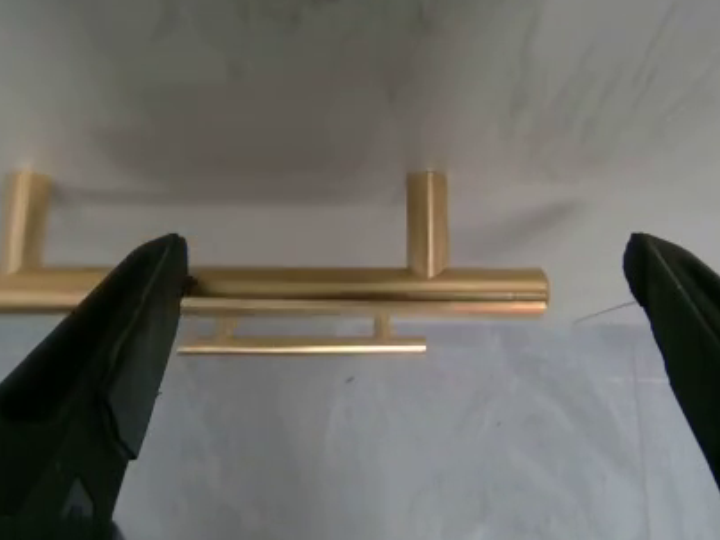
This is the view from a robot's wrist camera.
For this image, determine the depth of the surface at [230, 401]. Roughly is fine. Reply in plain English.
Roughly 542 mm from the viewpoint.

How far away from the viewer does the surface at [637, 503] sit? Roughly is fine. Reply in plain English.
It's roughly 520 mm from the lens.

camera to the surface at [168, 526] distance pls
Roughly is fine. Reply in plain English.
519 mm.

